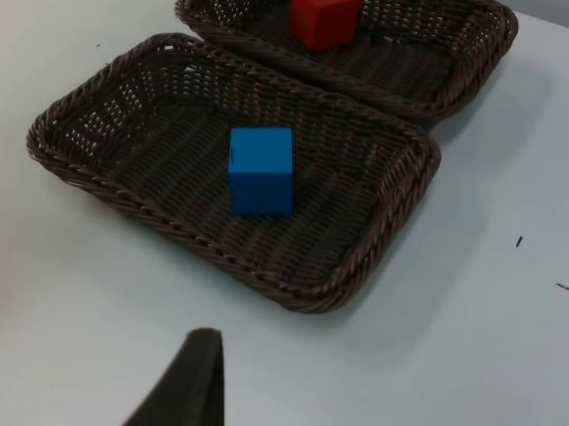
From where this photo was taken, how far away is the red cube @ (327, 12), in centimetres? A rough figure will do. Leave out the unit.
59

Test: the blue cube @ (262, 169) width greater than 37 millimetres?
yes

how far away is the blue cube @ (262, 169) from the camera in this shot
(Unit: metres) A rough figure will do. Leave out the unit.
0.45

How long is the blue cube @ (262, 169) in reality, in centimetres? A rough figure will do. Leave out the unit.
7

